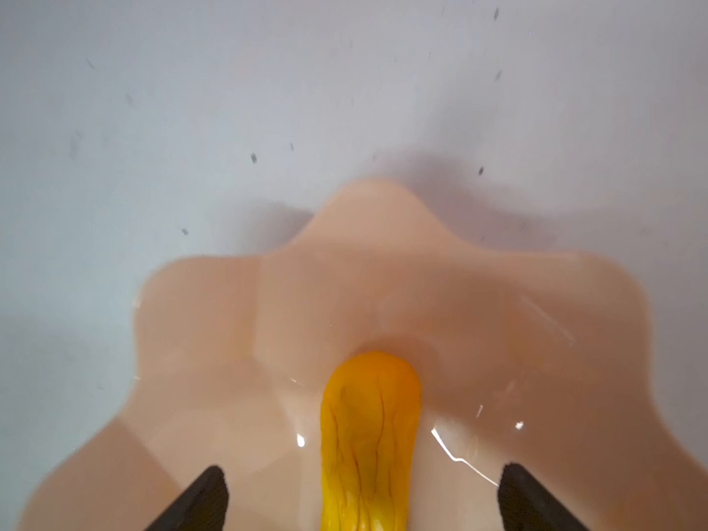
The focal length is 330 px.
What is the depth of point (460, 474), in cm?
16.2
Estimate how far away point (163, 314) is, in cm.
14.1
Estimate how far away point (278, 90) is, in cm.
23.6
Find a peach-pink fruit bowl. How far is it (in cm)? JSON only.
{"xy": [543, 329], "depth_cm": 13.7}
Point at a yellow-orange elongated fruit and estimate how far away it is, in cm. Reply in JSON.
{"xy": [370, 462], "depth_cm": 13.1}
